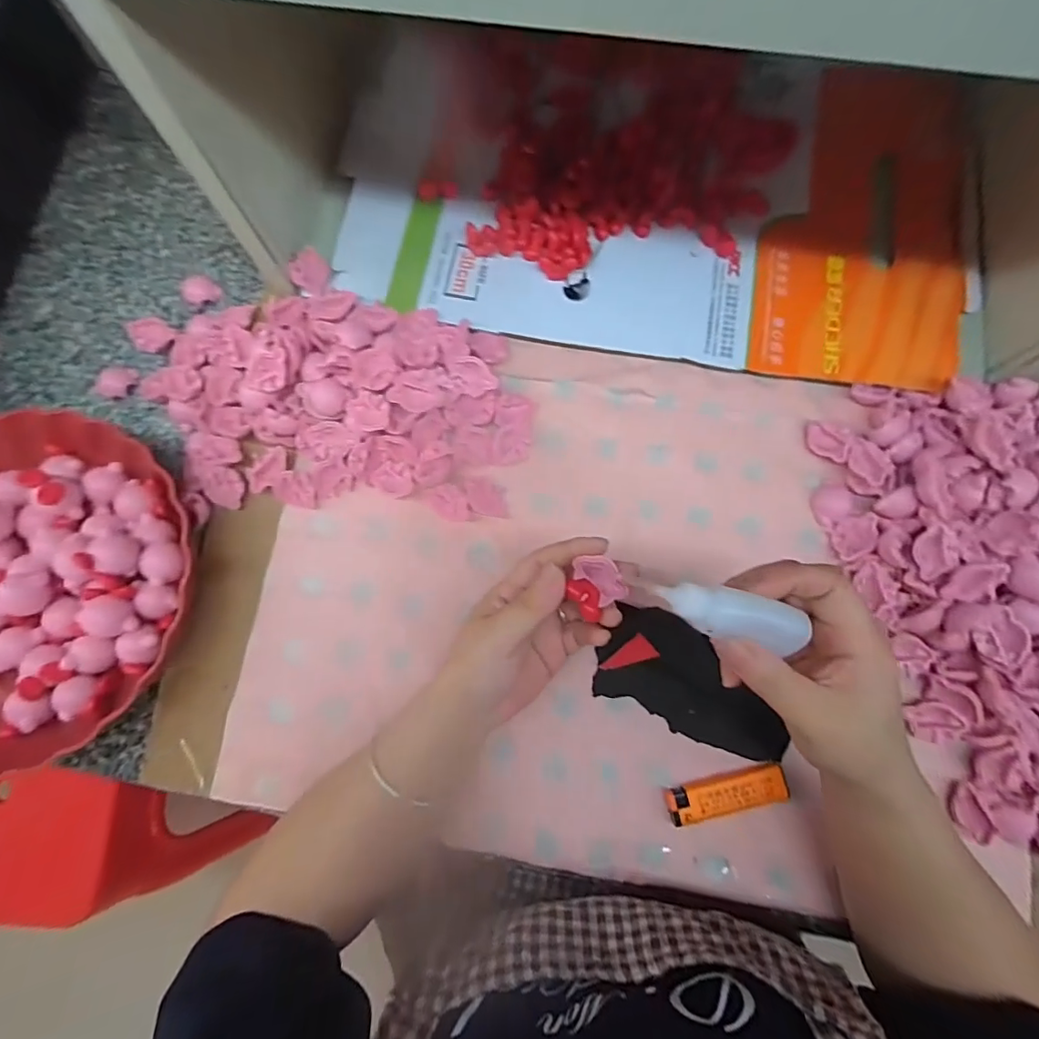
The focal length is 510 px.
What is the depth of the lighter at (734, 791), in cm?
34.8
